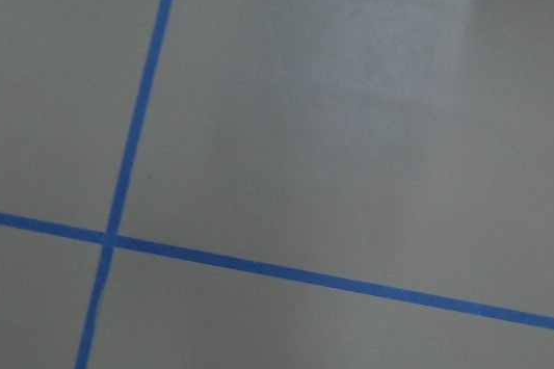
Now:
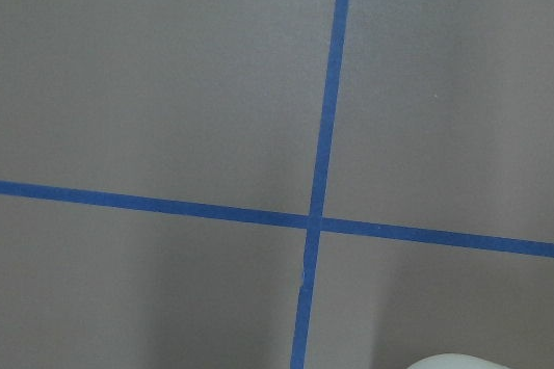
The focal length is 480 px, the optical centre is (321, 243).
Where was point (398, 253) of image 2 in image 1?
out of view
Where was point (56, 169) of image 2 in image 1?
[359, 264]
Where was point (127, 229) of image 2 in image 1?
[421, 323]
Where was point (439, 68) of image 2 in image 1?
out of view
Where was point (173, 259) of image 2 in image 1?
[461, 354]
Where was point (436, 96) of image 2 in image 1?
out of view
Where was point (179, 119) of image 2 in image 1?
[473, 227]
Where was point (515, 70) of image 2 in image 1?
out of view
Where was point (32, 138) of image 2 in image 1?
[338, 234]
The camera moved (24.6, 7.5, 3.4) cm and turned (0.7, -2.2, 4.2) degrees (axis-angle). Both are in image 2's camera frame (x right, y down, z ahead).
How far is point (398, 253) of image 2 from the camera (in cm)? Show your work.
Same point in image 1: out of view, so can't triangulate
Depth ≈ 35.0 cm
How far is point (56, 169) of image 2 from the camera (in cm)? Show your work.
Same point in image 1: (359, 264)
Lens distortion: small
Corrected for the turn = (359, 264) rotated by (-0.7, 2.2, -4.2) degrees = (379, 266)
Disparity in x = 379 − 56 = 323 px
Pixels from centre = 379 − 321 = 58 px
Depth = (focal length × move right − pixels from centre × move ahead) ÷ disparity = (480 × 24.6 − 58 × 3.4) ÷ 323 = (11808 − 197.2) ÷ 323 = 11610.8 ÷ 323 = 35.9 cm
